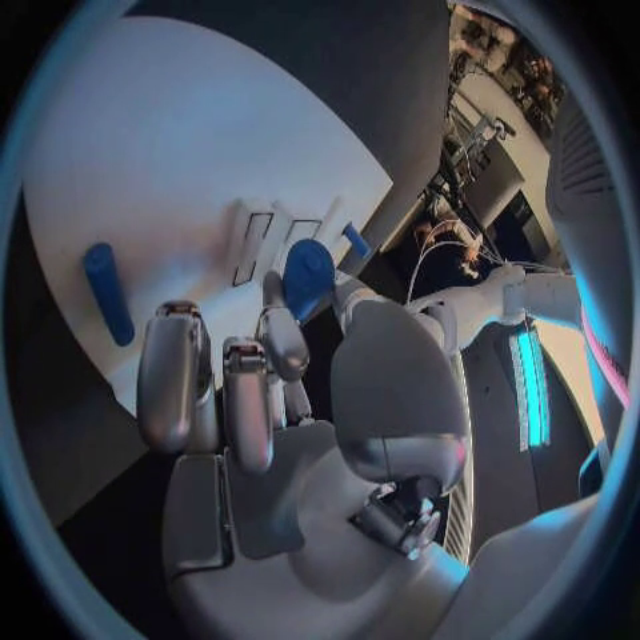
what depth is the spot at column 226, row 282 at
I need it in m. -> 0.141
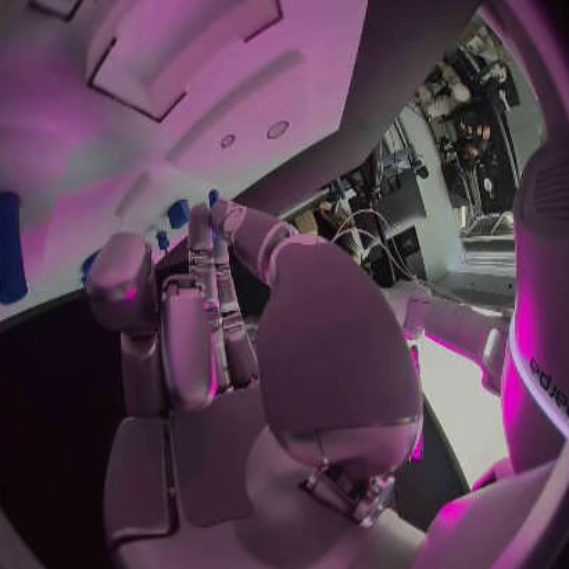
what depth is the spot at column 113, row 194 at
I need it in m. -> 0.095
